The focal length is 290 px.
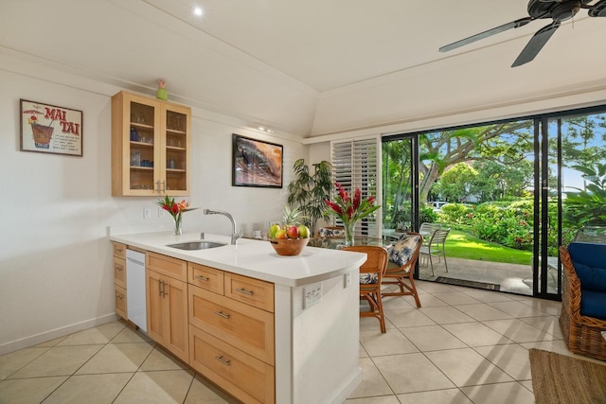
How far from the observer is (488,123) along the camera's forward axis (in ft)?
12.5

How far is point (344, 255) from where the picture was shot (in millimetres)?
1969

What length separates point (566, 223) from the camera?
11.4 ft

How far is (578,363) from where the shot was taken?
87.0 inches

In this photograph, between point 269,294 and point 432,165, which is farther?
point 432,165

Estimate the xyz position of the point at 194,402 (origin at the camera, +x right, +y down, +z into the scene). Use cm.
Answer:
(-69, 128, 183)

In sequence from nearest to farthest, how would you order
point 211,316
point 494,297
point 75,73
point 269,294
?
point 269,294 → point 211,316 → point 75,73 → point 494,297

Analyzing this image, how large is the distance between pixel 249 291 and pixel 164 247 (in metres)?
1.06

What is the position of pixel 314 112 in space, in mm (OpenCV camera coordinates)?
(202, -1533, 4902)

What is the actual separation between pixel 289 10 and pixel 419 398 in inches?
125

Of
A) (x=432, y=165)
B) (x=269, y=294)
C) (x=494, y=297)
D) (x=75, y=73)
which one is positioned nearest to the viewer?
(x=269, y=294)

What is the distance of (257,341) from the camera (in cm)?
157

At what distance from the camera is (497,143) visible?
4.39m

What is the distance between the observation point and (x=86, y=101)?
2812mm

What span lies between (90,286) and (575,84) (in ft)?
18.2

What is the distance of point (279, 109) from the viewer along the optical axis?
443 cm

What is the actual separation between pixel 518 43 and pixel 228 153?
3.64 m

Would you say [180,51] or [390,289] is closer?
[180,51]

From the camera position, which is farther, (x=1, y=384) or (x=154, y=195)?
(x=154, y=195)

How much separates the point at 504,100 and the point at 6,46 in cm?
505

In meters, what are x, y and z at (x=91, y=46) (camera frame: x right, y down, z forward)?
(-1.89, -1.39, 2.57)

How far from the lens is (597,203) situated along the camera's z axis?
3303 millimetres

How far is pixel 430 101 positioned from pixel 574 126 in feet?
5.36
